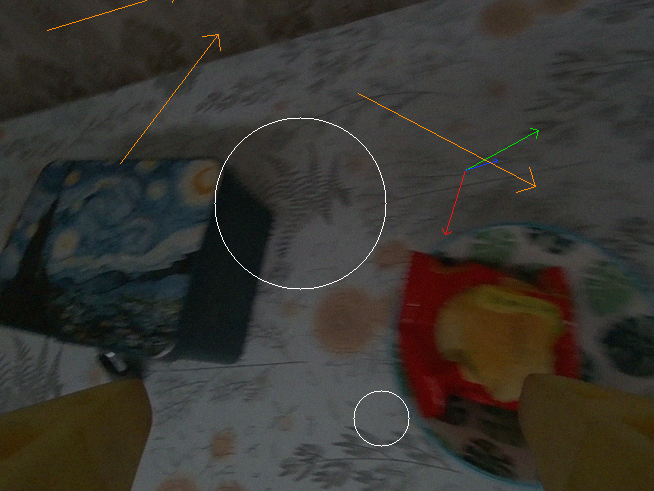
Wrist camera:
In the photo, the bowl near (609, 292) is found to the right of the gripper.
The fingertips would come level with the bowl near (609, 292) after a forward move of 9 centimetres.
